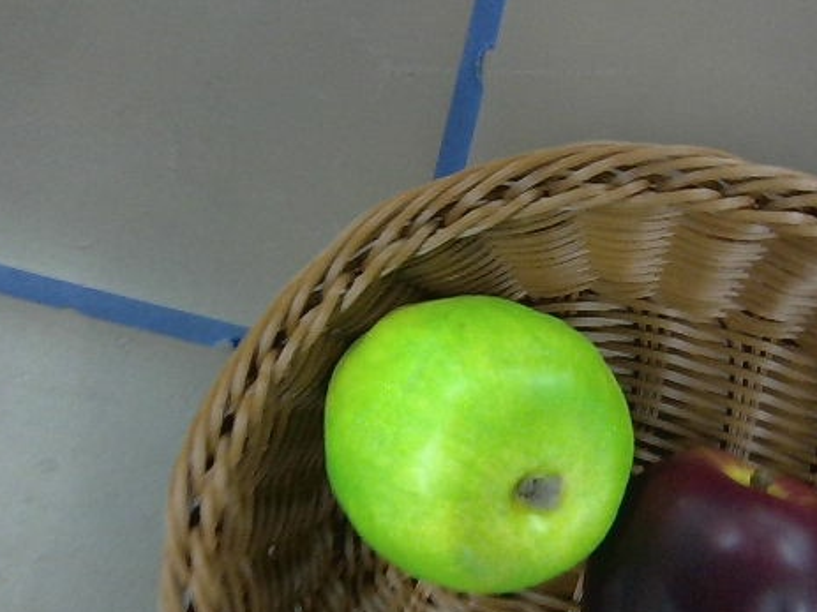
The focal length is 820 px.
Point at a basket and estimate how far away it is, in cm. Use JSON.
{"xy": [794, 321], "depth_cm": 25.3}
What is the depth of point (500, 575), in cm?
20.9
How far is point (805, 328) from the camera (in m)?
0.256
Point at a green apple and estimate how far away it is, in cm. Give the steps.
Position in the image: (480, 424)
Edges: (327, 398), (624, 488)
Size in the image = √((624 − 327)² + (488 − 398)²) = 310 px
Physical size ≈ 8.1 cm
Distance = focal length × physical size / size in the image = 820 × 8.1 / 310 = 21.4 cm
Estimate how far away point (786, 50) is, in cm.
27.8
